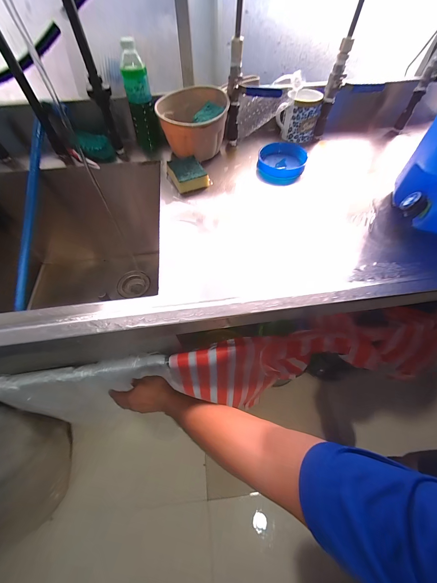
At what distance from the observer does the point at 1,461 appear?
61.2cm

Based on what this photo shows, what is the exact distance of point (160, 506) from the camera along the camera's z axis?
1.050 metres

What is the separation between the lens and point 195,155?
0.595 meters

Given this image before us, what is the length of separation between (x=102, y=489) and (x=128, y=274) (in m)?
0.974

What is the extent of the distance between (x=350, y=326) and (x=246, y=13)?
0.870m

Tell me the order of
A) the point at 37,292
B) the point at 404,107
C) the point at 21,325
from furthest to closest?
1. the point at 37,292
2. the point at 404,107
3. the point at 21,325

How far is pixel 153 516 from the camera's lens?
3.365 ft

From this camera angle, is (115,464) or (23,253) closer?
(23,253)

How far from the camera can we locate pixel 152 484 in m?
1.097

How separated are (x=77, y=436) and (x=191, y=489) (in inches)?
23.40

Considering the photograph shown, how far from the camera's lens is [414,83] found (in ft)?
2.285

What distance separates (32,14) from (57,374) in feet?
2.945

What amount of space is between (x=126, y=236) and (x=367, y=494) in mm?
907

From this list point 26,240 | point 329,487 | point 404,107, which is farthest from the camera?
point 404,107

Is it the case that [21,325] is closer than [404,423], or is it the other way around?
[21,325]

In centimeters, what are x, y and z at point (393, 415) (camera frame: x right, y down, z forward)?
(91.6, 64.8, 120.9)

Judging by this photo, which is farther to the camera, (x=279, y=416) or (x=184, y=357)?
(x=279, y=416)

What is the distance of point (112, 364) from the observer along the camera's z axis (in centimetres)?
63.0

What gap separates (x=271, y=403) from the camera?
139.6cm

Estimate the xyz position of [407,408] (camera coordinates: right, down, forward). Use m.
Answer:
(0.981, 0.603, 1.199)

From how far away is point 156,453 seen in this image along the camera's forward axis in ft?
3.854

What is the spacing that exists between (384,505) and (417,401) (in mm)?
1410

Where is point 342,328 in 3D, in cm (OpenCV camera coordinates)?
(34.2, 10.2, 63.6)
